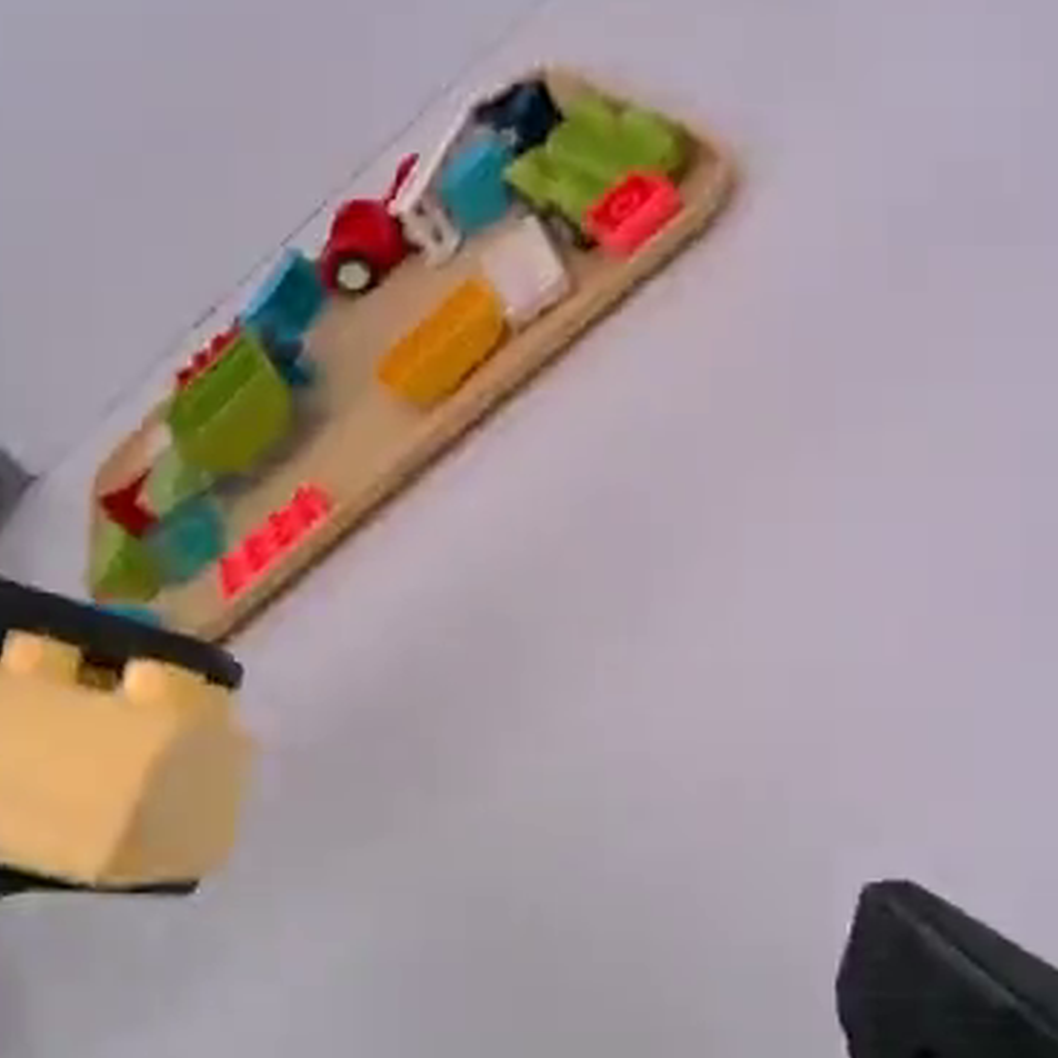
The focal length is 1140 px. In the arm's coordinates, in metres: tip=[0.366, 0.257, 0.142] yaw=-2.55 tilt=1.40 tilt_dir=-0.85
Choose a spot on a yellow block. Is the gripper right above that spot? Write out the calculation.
Yellow block: pixel (30, 767)
Going straight down, the gripper lands: below the picture
Error right in the picture ~ -0.030 m
Error up in the picture ~ 0.022 m
Picture right, in the arm's axes = (cos(yaw), sin(yaw)) = (cos(-2.55), sin(-2.55)) = (-0.830, -0.558)
Picture up, in the arm's axes = (-sin(yaw), cos(yaw)) = (0.558, -0.830)
Move = error right * picture right + error up * picture up = -0.030 * (-0.830, -0.558) + 0.022 * (0.558, -0.830) = (0.037, -0.002) m
Goal = tip + move = (0.366, 0.257) + (0.037, -0.002) = (0.403, 0.255) m
Distance to move = sqrt(0.037**2 + (-0.002)**2) = 0.037 m
Lined up (within 0.02 m)? 0.037 >= 0.02, so no
